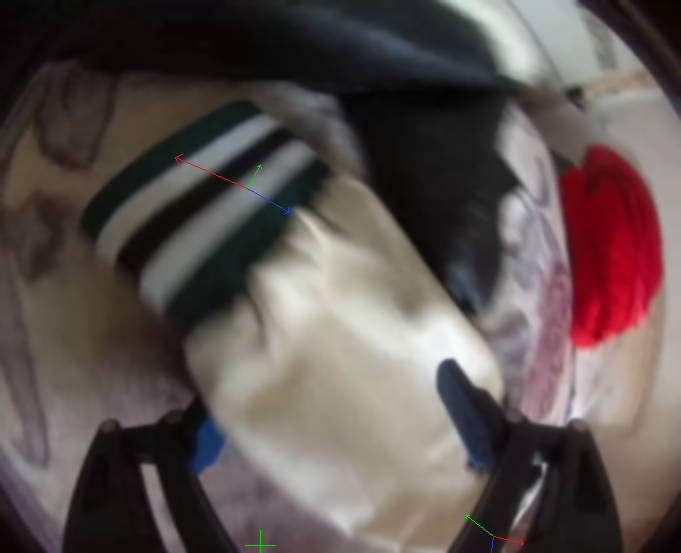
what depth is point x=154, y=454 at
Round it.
5 cm
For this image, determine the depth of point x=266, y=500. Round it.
13 cm
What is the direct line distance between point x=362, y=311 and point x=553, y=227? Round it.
64 cm
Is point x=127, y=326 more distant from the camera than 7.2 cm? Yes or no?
yes
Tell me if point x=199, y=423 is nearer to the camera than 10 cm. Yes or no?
yes
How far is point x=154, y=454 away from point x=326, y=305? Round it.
10 cm
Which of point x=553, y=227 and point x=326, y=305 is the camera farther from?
point x=553, y=227
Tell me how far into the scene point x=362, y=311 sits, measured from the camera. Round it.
13 cm
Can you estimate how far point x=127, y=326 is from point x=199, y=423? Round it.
9 cm
